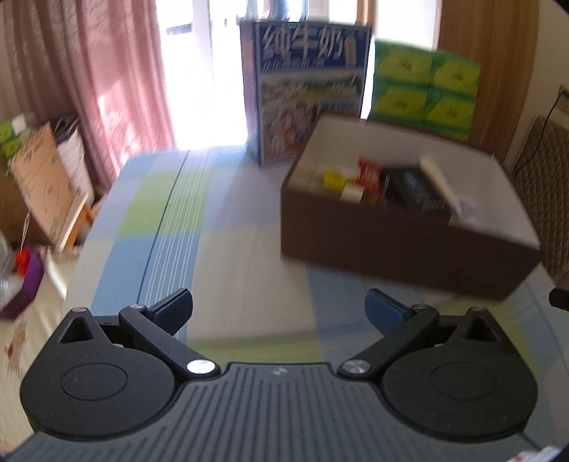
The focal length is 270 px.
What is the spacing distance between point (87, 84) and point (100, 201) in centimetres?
67.8

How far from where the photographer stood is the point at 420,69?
16.61 inches

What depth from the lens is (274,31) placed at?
32.8cm

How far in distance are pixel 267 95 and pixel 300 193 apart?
0.237 m

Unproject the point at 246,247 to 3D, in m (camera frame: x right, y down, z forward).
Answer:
(-0.044, 0.029, 0.363)

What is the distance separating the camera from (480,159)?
0.373m

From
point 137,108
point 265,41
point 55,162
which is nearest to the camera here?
point 265,41

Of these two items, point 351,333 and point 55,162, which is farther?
point 55,162

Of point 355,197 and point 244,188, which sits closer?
point 355,197

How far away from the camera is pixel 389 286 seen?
1.025 ft

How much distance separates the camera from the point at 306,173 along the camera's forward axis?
15.74 inches

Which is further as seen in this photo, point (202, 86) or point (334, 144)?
point (202, 86)

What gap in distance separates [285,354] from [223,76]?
1451mm

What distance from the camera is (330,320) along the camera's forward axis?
285 millimetres

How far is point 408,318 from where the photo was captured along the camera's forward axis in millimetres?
91

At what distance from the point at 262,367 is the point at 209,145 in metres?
0.586

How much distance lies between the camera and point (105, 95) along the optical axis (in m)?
1.062

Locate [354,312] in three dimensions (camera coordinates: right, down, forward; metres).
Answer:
(0.088, 0.100, 0.291)

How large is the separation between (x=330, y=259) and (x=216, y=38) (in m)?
1.439

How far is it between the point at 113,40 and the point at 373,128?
1336 mm

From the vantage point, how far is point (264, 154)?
0.483 metres

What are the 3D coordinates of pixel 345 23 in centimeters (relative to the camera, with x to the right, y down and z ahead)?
(11.5, -35.0, 34.7)

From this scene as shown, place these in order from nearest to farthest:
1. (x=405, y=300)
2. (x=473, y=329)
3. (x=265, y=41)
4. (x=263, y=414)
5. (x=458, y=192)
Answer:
(x=263, y=414) → (x=473, y=329) → (x=405, y=300) → (x=265, y=41) → (x=458, y=192)
